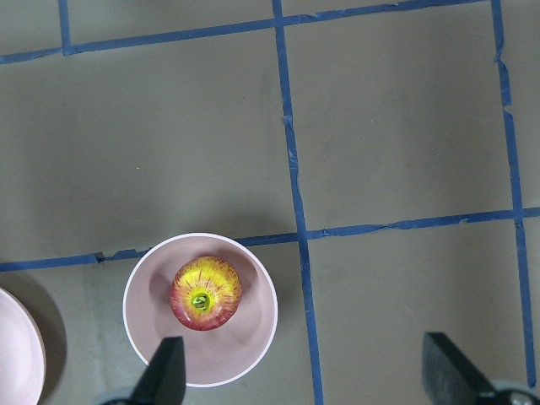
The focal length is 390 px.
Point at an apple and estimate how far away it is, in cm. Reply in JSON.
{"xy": [207, 287], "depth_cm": 37.5}
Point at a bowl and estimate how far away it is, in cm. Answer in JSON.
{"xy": [222, 353], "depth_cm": 41.7}
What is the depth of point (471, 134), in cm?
42.5
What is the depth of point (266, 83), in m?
0.43
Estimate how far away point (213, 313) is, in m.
0.38
